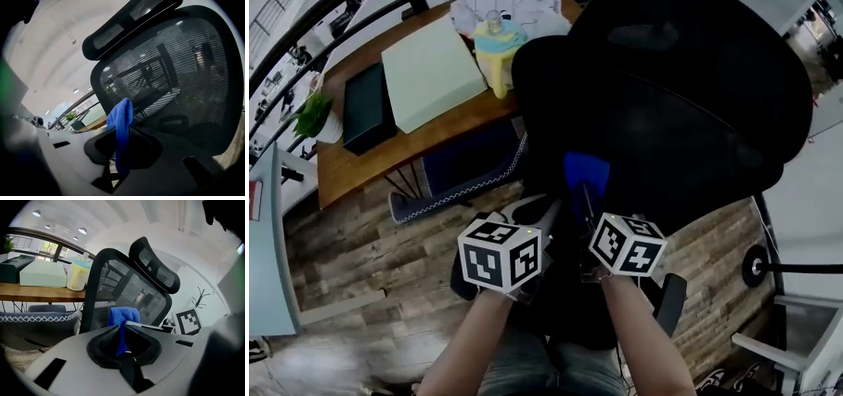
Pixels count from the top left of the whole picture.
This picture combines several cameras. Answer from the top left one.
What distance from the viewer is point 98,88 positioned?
22.9 centimetres

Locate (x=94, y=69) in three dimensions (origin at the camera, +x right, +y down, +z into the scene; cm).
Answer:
(-12.3, -11.6, 21.6)

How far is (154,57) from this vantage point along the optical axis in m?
0.106

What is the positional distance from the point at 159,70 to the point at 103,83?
0.622ft

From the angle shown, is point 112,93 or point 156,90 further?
point 112,93

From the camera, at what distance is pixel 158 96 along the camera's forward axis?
12.5cm

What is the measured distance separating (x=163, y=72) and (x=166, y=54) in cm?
4.2

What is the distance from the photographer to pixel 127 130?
83mm

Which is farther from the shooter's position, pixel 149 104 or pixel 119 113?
pixel 149 104

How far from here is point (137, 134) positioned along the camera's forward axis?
0.071 metres

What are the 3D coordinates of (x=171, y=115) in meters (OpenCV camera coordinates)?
(0.115, 0.043, 0.114)

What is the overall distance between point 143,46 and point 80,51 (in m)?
4.077

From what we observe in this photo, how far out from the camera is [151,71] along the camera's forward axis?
11.9cm

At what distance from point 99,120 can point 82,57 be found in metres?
4.303

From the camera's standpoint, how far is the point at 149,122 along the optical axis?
0.148 m

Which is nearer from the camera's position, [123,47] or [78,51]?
[123,47]

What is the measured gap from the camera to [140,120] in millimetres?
162
